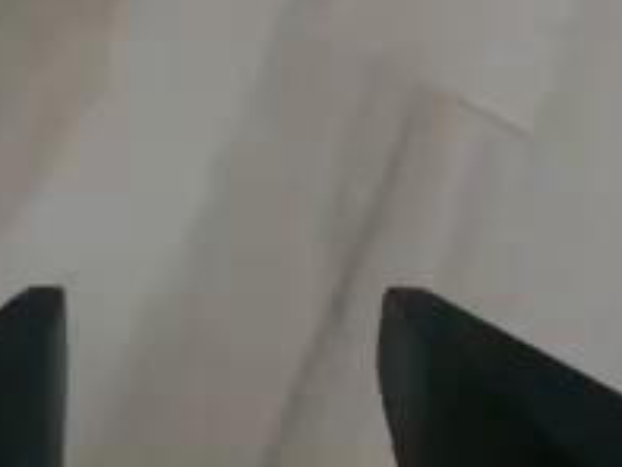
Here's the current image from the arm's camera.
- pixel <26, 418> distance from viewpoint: 0.080 metres
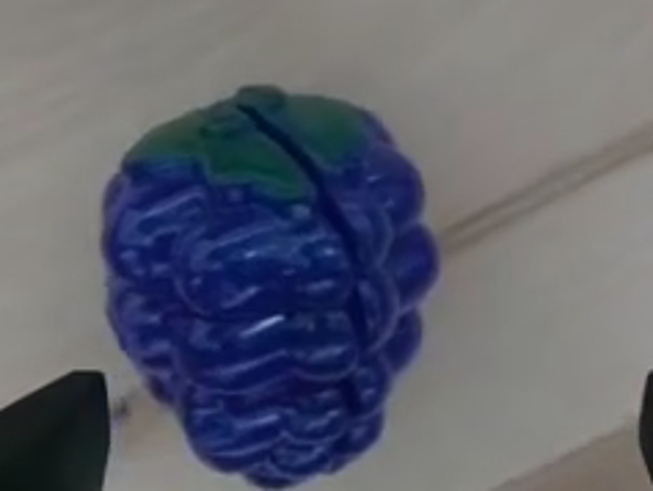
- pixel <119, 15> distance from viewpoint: 0.153 metres
